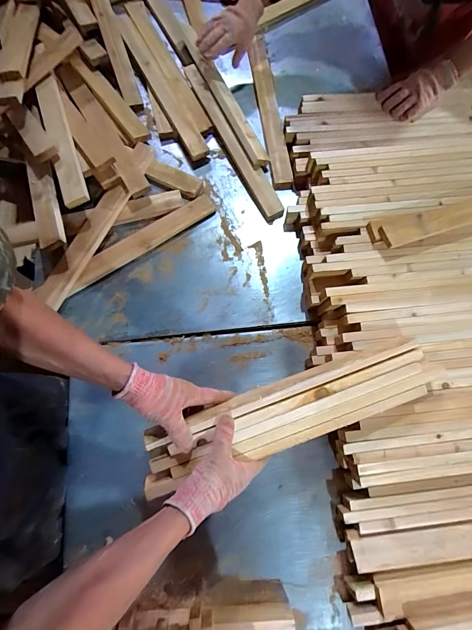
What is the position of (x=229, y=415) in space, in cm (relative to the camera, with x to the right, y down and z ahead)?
(-1.0, 15.5, 50.0)

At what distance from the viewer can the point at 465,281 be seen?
67.9 cm

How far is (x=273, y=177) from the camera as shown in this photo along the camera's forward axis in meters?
0.831

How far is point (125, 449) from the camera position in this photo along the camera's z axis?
2.224 feet

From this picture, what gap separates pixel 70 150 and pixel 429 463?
0.984 m

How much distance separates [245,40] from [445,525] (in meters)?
1.159

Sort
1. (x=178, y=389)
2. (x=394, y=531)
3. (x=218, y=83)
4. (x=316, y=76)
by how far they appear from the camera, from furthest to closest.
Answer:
(x=316, y=76) → (x=218, y=83) → (x=394, y=531) → (x=178, y=389)

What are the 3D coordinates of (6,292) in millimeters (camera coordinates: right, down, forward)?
(-263, -26, 373)

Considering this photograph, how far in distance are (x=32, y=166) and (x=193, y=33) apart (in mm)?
548

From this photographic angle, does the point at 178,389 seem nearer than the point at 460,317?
Yes

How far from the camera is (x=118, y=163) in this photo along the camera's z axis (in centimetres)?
76.5

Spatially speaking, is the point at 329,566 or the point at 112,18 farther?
the point at 112,18

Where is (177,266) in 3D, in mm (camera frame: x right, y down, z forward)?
(-141, -116, 782)

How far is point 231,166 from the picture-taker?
84.6cm

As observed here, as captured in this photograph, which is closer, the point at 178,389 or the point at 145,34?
the point at 178,389

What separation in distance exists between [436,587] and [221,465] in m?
0.464

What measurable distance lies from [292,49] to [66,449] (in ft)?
3.888

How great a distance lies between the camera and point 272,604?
1.982 feet

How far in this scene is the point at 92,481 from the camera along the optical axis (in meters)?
0.660

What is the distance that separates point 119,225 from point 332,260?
0.509 meters

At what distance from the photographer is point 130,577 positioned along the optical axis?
36.2 cm

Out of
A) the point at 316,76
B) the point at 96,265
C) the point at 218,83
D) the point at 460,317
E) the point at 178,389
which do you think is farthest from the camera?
the point at 316,76

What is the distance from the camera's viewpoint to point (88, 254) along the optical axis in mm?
734
